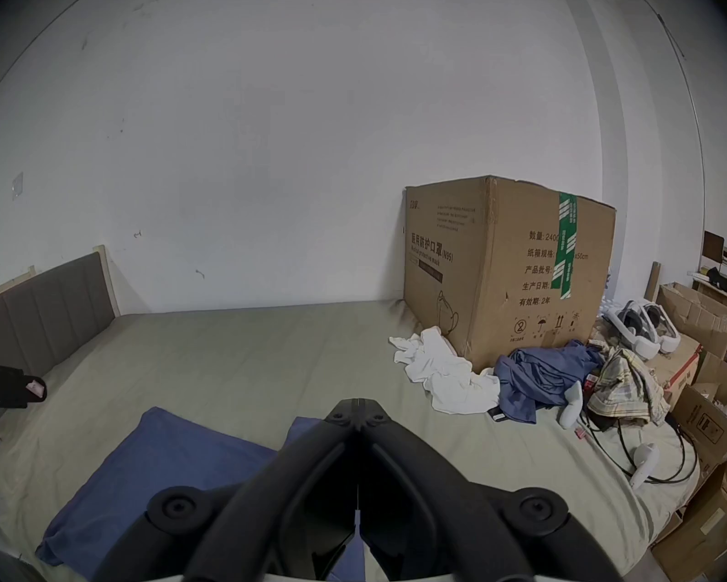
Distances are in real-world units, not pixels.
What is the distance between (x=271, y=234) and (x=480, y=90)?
1.189 m

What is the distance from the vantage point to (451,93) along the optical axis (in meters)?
0.914

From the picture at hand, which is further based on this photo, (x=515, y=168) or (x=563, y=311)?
(x=515, y=168)

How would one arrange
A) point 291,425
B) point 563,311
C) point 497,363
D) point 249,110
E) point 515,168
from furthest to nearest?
point 515,168
point 249,110
point 563,311
point 497,363
point 291,425

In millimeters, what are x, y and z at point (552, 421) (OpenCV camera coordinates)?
(424, 287, 430)

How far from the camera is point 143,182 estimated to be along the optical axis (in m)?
0.836

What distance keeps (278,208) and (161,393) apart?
79.9cm

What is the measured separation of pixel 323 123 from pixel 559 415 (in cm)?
123.1

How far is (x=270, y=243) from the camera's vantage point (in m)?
1.034

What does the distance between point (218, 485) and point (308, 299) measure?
875 mm

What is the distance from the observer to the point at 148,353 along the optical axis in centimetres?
66.6

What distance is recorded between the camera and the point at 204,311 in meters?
1.026

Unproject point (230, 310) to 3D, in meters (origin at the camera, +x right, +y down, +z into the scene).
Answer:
(-0.587, 0.083, 1.043)

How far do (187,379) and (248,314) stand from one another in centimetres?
44.9

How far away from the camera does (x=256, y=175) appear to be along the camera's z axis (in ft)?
3.068

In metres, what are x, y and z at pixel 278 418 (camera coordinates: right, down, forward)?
(-0.178, 0.268, 0.486)

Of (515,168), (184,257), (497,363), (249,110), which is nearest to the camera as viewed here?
(497,363)

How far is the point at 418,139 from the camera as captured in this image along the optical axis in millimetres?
976

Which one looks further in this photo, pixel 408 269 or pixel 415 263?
pixel 408 269

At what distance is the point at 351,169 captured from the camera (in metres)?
0.986

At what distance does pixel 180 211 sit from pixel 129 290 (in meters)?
0.531

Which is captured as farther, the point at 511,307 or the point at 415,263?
the point at 415,263

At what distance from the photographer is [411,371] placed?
635 mm
